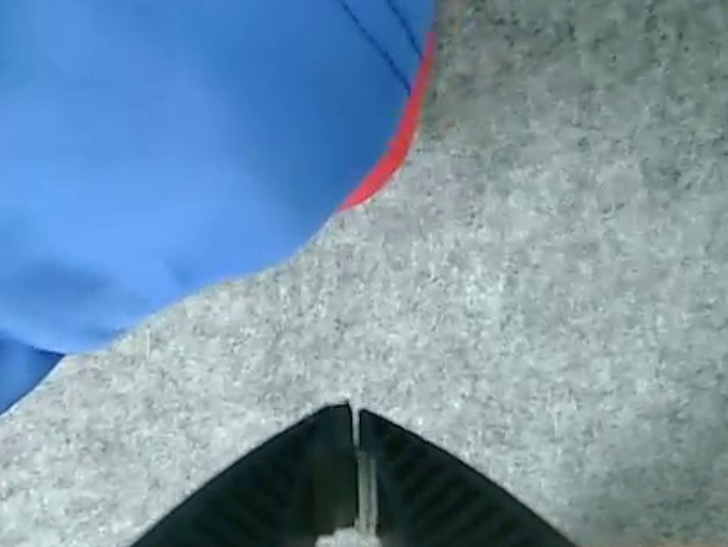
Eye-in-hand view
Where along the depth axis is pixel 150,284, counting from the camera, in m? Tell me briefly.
From the viewpoint of this photo, pixel 150,284 is 0.145 m away.
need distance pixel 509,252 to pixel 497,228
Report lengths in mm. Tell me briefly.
The distance of pixel 509,252 from pixel 497,228 is about 7 mm.
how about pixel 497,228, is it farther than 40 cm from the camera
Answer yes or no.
no
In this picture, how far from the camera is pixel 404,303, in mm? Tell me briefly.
The depth of pixel 404,303 is 193 mm.
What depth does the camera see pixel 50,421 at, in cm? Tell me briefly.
From the lens, pixel 50,421 is about 20.9 cm away.
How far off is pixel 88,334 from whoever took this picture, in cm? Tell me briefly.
The camera sees pixel 88,334 at a depth of 15.1 cm.
